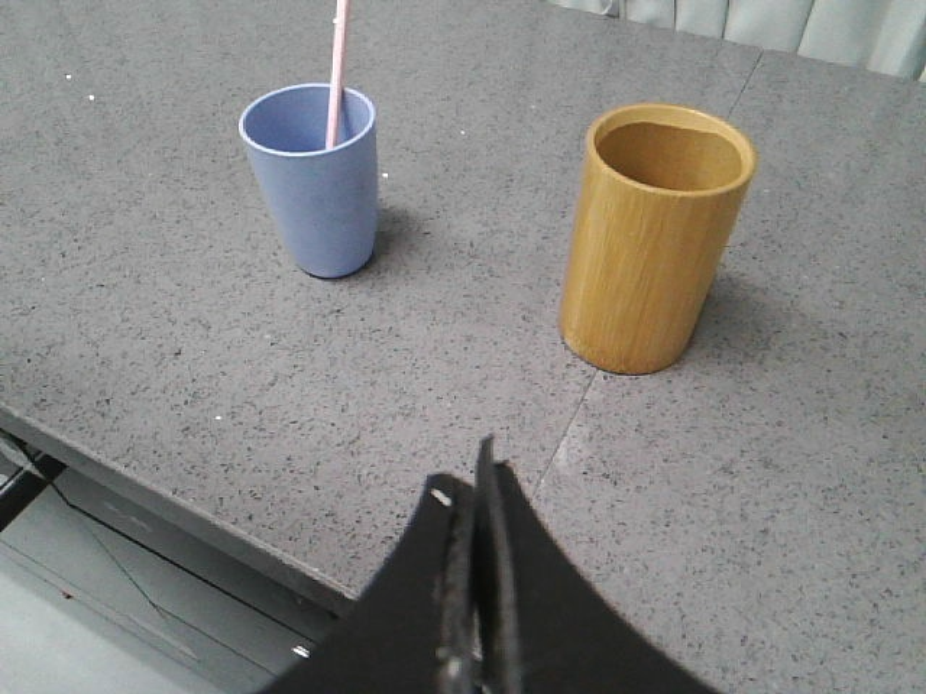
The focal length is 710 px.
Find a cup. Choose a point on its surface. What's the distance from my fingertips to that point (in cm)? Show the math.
Where the fingertips would meet: pixel (476, 525), depth: about 11.7 cm
Cup: pixel (667, 169), depth: about 39.6 cm
Forward = object depth - fingertip depth = 39.6 - 11.7 = 27.9 cm
Right of the fingertips: about 11.3 cm
Down from the fingertips: about -12.1 cm
Distance = sqrt(forward^2 + right^2 + down^2) = sqrt(27.9^2 + 11.3^2 + (-12.1)^2) = 32.4 cm
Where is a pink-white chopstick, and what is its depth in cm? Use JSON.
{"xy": [336, 80], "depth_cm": 43.3}
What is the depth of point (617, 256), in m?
0.362
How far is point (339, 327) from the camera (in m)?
0.449
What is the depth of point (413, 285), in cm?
47.5
